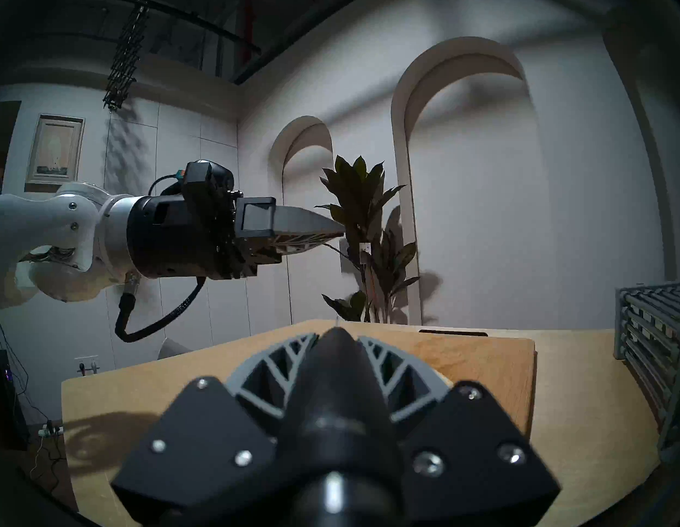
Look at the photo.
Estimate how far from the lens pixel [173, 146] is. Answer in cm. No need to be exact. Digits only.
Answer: 214
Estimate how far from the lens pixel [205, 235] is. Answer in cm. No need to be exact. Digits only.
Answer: 19
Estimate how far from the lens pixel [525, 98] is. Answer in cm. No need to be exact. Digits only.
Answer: 130
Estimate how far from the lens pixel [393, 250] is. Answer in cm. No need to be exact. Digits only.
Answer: 161
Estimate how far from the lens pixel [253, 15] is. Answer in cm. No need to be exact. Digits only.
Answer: 315
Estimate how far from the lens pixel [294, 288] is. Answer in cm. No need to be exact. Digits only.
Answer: 248
